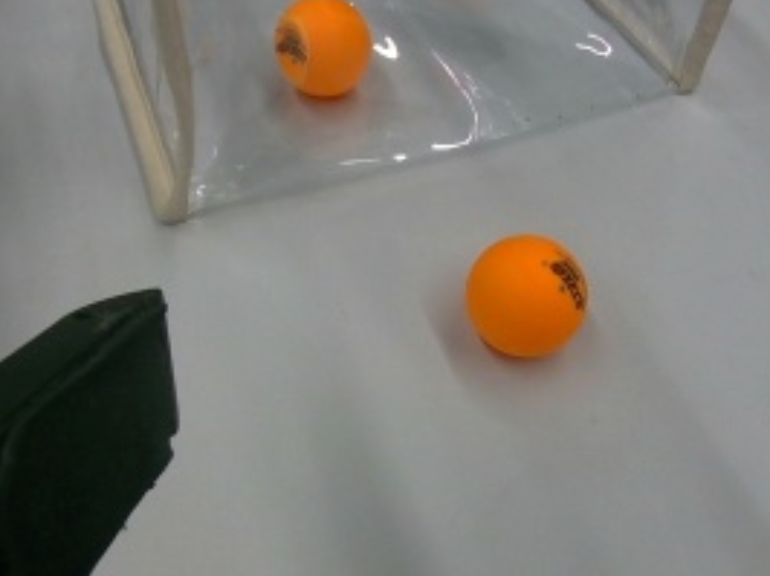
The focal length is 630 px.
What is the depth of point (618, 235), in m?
0.249
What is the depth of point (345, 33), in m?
0.252
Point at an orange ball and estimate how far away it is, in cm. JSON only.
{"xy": [525, 279], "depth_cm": 19.0}
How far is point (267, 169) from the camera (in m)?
0.250
